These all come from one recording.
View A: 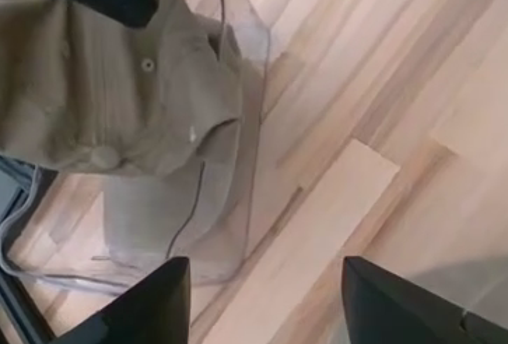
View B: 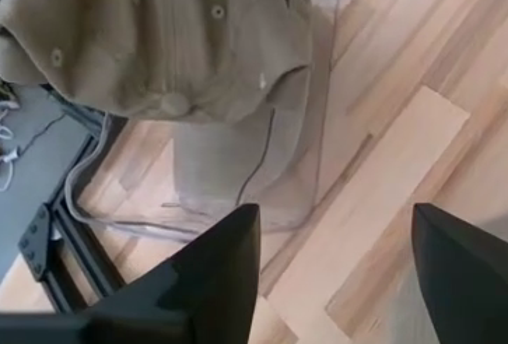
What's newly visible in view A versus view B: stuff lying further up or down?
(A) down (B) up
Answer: (B)
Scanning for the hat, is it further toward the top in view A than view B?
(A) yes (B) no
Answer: (B)
